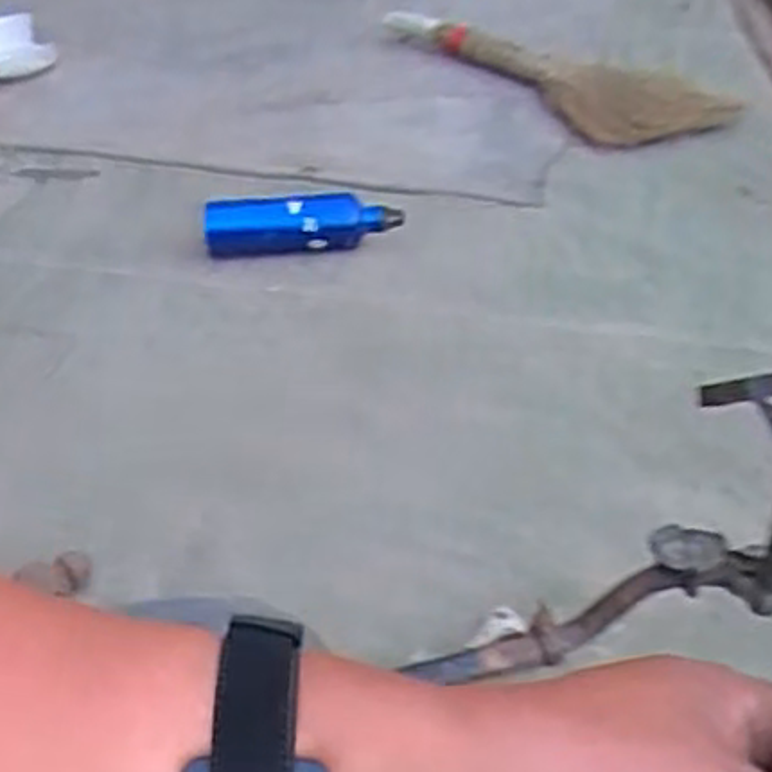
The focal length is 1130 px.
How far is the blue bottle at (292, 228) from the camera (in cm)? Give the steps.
Endpoints: (203, 230), (404, 215)
Actual size ≈ 25.0 cm
Size in the image = √((404 - 203)² + (230 - 215)²) = 202 px
Distance from the camera = focal length × actual size / size in the image = 1130 × 25.0 / 202 = 139.9 cm
